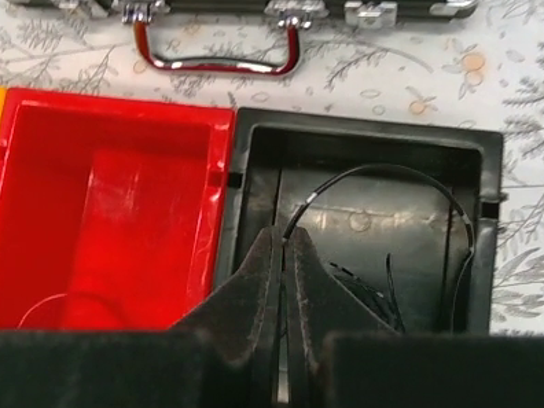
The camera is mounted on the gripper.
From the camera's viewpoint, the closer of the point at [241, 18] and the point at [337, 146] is the point at [337, 146].
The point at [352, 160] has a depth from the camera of 27.9 cm.
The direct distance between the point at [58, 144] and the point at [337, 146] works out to 15.6 cm.
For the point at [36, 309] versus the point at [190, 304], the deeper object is the point at [36, 309].
